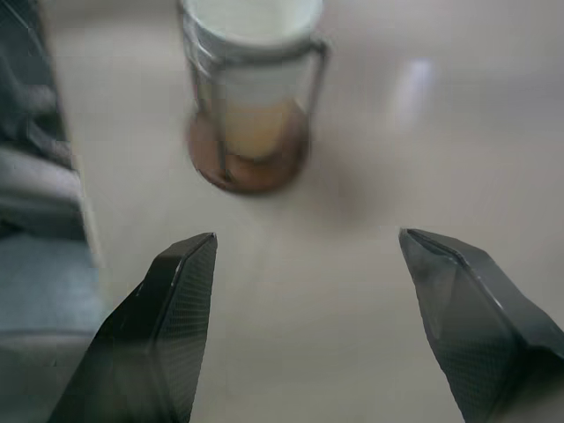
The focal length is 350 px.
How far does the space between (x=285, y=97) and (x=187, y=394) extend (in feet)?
0.578

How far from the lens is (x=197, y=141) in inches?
10.97

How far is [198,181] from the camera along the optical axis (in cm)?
27.8

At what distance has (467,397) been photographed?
0.070m

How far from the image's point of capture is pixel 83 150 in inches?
10.83

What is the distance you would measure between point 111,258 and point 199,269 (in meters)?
0.191

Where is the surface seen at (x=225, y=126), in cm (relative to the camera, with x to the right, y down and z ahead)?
(-3.5, -5.7, 23.3)

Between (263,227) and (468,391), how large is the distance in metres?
0.209

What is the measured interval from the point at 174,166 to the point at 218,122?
0.068m

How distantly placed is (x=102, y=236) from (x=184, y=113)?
0.124 meters

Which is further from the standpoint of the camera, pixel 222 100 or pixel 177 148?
pixel 177 148

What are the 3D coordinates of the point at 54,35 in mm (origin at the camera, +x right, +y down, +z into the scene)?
(-207, -164, 320)

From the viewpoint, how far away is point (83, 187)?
0.860 feet

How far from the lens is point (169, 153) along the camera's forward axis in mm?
284

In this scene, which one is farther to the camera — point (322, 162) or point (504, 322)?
point (322, 162)

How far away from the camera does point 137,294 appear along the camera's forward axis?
0.066 meters

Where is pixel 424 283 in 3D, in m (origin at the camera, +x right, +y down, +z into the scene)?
(0.037, 0.018, 0.088)

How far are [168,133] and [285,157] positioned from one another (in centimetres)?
10.1

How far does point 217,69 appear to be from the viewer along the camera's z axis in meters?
0.177

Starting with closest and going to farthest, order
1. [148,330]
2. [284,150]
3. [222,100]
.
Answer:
[148,330], [222,100], [284,150]

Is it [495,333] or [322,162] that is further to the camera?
[322,162]

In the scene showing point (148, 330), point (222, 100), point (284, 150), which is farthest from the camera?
point (284, 150)

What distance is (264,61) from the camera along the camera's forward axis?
0.170m
